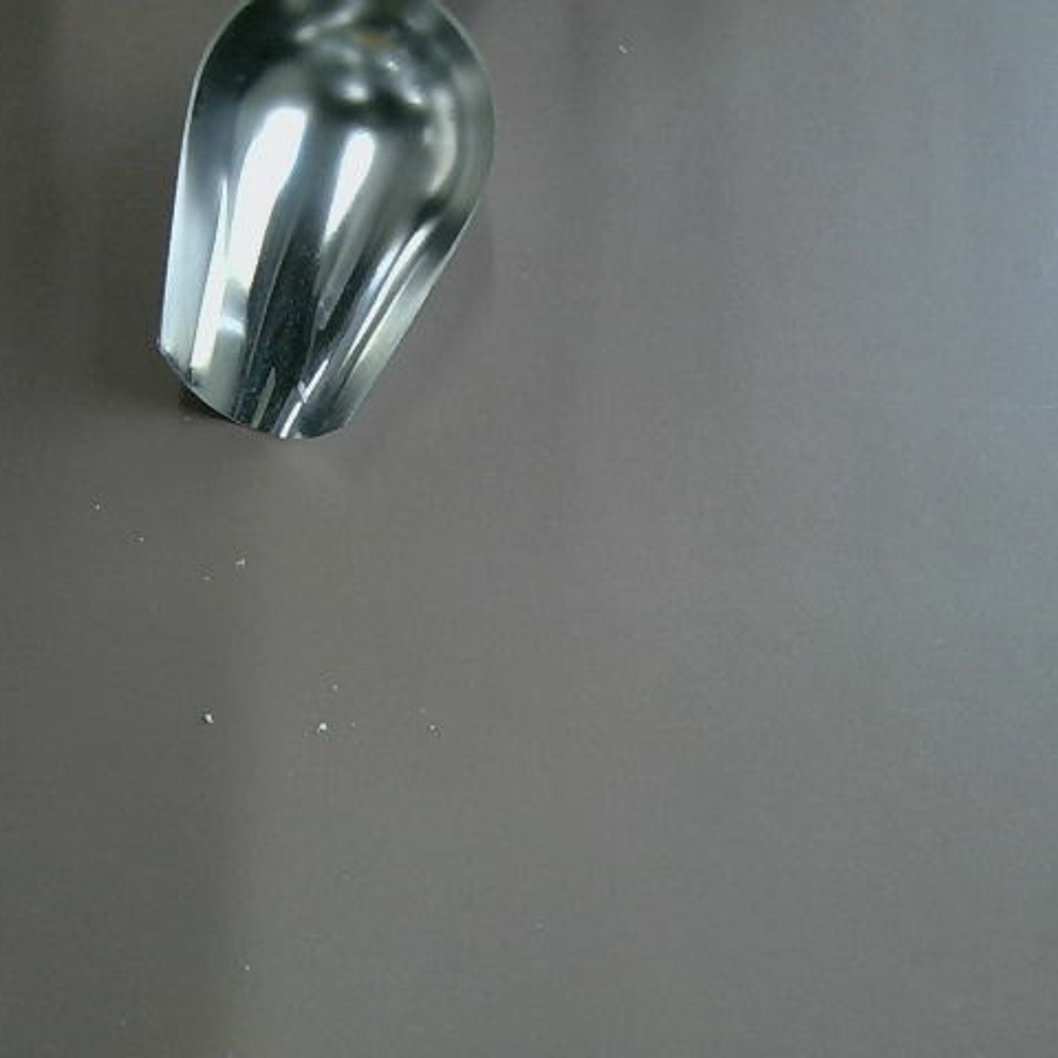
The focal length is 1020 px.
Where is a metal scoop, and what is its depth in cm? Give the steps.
Position in the image: (340, 122)
Edge pixels: (176, 195), (458, 231)
Span in the image = √((458 - 176)² + (231 - 195)²) = 284 px
Physical span ≈ 9.1 cm
Depth = focal length × physical span / span in the image = 1020 × 9.1 / 284 = 32.7 cm
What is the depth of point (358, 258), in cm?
33.6
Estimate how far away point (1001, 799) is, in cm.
36.6
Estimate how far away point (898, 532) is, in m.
0.366
